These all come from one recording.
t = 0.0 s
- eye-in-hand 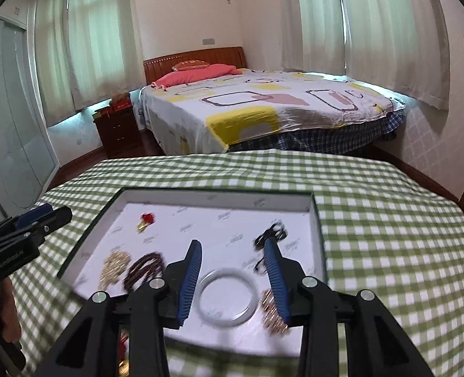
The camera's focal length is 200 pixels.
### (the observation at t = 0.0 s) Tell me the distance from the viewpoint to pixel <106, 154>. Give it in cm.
205.7

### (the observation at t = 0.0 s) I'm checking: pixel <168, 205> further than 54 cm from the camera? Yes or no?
No.

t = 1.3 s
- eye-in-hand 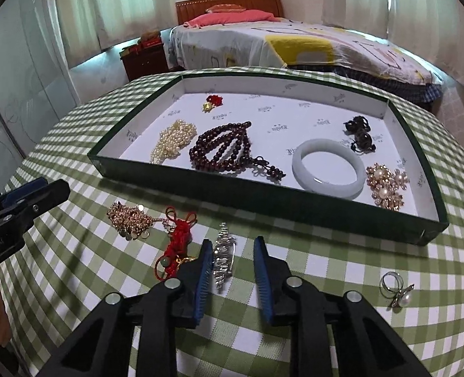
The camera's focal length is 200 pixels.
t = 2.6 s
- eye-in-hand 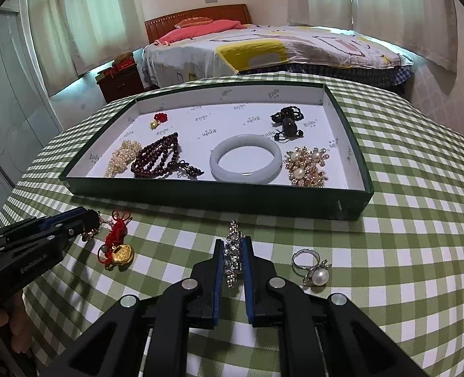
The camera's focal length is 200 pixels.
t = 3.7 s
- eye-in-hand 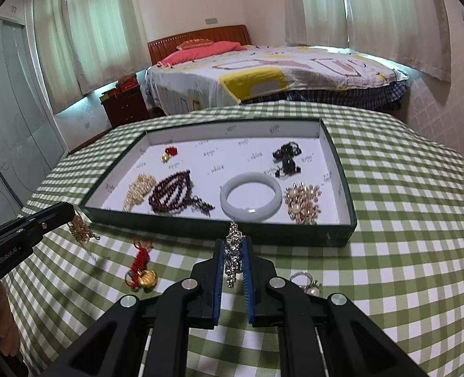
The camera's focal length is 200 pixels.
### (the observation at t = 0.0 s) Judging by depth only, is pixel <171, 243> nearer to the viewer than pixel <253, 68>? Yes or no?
Yes.

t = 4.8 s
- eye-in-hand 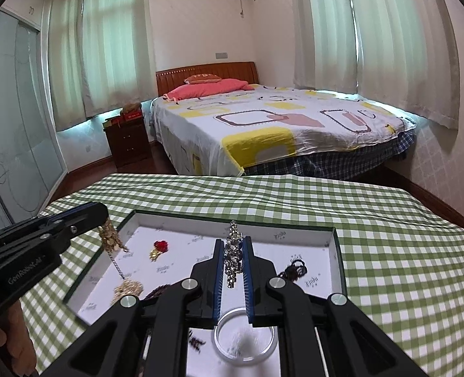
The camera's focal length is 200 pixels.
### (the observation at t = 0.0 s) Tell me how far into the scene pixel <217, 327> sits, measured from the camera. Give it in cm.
16.6

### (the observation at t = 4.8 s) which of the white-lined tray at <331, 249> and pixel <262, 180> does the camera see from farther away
pixel <262, 180>

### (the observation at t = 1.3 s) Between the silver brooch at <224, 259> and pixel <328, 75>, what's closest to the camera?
silver brooch at <224, 259>

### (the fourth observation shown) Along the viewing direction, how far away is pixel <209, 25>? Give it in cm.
201.4

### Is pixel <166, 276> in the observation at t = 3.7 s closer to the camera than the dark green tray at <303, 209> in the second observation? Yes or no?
No.

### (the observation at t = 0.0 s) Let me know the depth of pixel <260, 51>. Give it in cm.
212.9

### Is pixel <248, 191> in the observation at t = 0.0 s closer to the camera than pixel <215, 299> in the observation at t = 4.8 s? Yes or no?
No.

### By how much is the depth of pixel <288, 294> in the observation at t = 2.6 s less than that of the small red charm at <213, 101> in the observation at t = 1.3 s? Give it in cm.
19.6

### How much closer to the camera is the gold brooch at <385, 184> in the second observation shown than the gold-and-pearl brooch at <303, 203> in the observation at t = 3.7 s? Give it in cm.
6.0

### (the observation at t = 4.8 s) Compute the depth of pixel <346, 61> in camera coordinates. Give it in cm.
121.0

